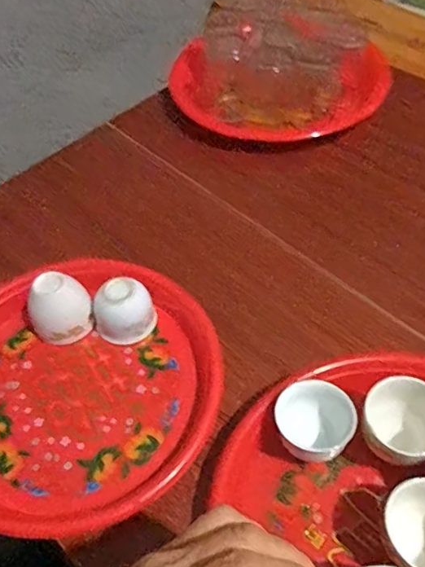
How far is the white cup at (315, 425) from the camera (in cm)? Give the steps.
Edges: (273, 420), (358, 420)
True size ≈ 6.1 cm
Apparent size = 358 − 273 = 85 px
Focal length ≈ 530 px
Depth = focal length × true size / apparent size = 530 × 6.1 / 85 = 38.0 cm
